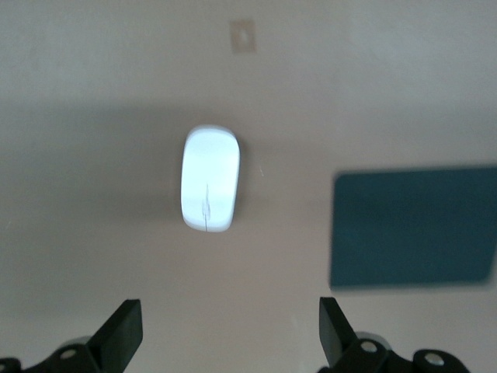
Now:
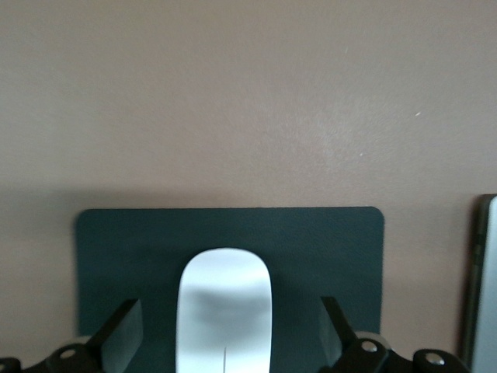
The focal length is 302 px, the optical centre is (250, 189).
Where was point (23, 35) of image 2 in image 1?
[316, 68]
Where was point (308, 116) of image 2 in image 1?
[486, 105]
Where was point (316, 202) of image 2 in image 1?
[480, 159]
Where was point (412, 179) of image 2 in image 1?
out of view
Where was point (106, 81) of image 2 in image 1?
[361, 92]
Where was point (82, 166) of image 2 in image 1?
[343, 145]
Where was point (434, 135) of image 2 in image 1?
out of view
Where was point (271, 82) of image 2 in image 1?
[465, 85]
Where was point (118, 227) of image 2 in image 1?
[360, 178]
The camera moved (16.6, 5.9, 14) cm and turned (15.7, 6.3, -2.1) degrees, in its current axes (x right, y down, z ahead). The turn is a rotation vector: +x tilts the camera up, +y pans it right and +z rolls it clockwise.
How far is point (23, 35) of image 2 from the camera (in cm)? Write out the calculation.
Match in image 1: (316, 68)
Lens distortion: small
With the camera's turn undone = (316, 68) rotated by (-15.7, -6.3, 2.1) degrees = (281, 159)
Disparity in x = 281 - 23 = 258 px
Pixels from centre = 281 - 250 = 31 px
Depth = (focal length * move right - pixels from centre * move ahead) / disparity = (302 * 16.6 - 31 * 14) / 258 = (5013.2 - 434) / 258 = 4579.2 / 258 = 17.7 cm
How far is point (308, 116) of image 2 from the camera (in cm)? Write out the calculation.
Match in image 1: (486, 105)
Lens distortion: small
With the camera's turn undone = (486, 105) rotated by (-15.7, -6.3, 2.1) degrees = (431, 200)
Disparity in x = 431 - 308 = 123 px
Pixels from centre = 431 - 250 = 181 px
Depth = (focal length * move right - pixels from centre * move ahead) / disparity = (302 * 16.6 - 181 * 14) / 123 = (5013.2 - 2534) / 123 = 2479.2 / 123 = 20.2 cm
